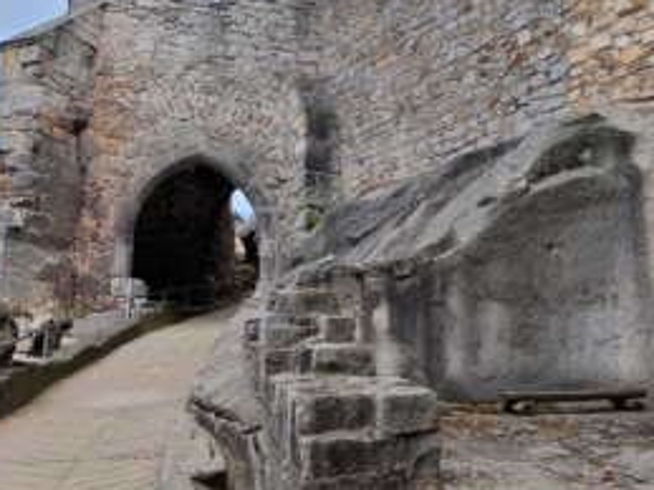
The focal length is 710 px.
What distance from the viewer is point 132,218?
1221cm

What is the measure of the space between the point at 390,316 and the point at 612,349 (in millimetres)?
1383

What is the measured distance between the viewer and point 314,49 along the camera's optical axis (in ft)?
42.3

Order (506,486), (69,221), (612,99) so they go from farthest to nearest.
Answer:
(69,221)
(612,99)
(506,486)

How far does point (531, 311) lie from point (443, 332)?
1.83ft

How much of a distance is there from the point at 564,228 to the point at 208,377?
2.93 meters

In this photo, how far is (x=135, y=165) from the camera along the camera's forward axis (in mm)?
12341

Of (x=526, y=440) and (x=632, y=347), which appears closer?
(x=526, y=440)

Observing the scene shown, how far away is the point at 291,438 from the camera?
100 inches

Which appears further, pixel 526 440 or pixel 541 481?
pixel 526 440

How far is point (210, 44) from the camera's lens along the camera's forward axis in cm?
1303

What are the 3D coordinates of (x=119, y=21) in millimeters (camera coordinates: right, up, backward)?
(-3668, 4016, -12671)

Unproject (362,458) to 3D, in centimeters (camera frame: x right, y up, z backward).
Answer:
(13, -71, -244)

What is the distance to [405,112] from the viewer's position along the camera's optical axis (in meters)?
9.45

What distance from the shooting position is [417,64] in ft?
30.4

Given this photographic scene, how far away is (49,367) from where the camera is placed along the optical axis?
21.8 ft

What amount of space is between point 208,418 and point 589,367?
93.9 inches

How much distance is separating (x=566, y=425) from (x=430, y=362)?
0.93 m

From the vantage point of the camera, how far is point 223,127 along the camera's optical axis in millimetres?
12809

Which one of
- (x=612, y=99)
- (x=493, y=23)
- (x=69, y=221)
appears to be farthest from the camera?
(x=69, y=221)

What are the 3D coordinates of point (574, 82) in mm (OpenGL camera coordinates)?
(2375, 1565, -6603)

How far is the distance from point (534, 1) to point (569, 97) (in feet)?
4.28

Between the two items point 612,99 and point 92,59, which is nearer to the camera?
point 612,99
